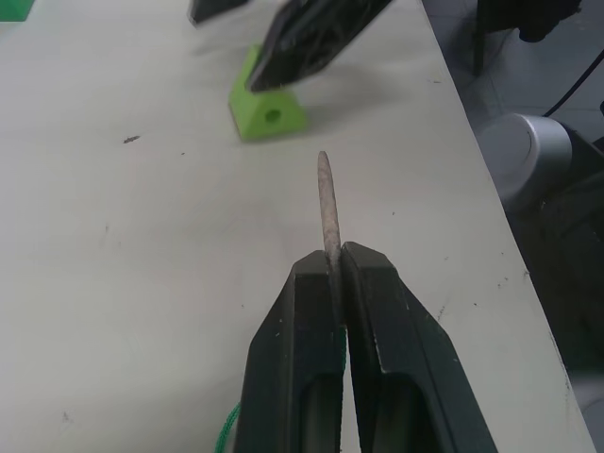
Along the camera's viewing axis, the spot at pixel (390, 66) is twenty centimetres out.
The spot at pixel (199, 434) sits eleven centimetres from the camera.
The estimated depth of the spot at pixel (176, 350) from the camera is twelve centimetres.
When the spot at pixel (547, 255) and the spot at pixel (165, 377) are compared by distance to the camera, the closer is the spot at pixel (165, 377).
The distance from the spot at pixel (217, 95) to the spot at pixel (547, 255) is twenty-six centimetres.
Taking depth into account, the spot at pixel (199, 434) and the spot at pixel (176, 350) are three centimetres apart.
